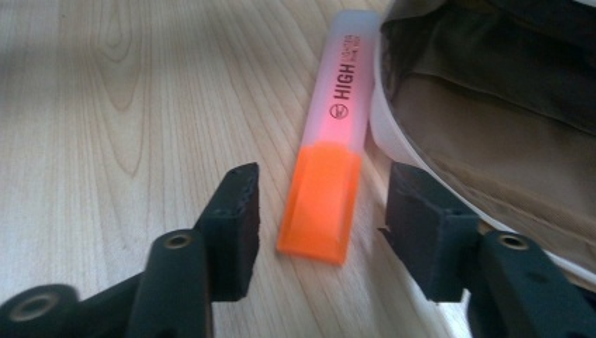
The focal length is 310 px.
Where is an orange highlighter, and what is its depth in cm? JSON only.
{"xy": [321, 197], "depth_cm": 10.8}
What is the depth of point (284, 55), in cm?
15.9
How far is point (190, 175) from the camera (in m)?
0.132
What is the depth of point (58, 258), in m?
0.121
